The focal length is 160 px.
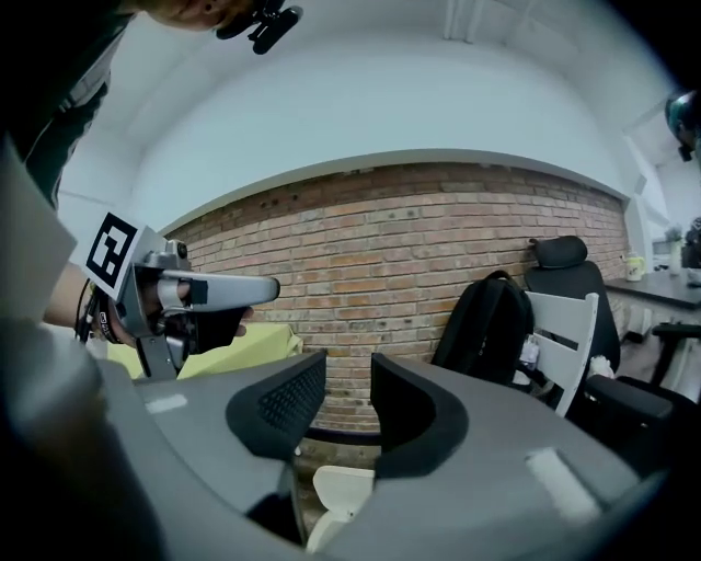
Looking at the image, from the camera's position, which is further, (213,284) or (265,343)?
(265,343)

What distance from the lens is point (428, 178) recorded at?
65.4 cm

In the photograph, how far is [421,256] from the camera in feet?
2.171

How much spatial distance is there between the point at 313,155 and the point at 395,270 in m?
0.597

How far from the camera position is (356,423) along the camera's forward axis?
0.697 metres

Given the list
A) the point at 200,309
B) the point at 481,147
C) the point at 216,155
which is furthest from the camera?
the point at 216,155

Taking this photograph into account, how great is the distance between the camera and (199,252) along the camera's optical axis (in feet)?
2.843

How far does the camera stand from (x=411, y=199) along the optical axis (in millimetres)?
669

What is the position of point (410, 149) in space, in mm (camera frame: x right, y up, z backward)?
(231, 486, -540)

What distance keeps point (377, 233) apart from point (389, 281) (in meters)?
0.207

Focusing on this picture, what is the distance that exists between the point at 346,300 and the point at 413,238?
1.284ft

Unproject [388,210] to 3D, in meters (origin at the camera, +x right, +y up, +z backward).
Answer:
(0.161, 0.273, -0.685)

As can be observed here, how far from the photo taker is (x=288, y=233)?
75.7 centimetres

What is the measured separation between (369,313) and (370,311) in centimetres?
1.1

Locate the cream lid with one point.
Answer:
(342, 488)

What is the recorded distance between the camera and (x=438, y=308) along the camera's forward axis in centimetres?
64.7

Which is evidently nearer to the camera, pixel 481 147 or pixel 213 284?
pixel 213 284

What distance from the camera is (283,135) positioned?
0.627m
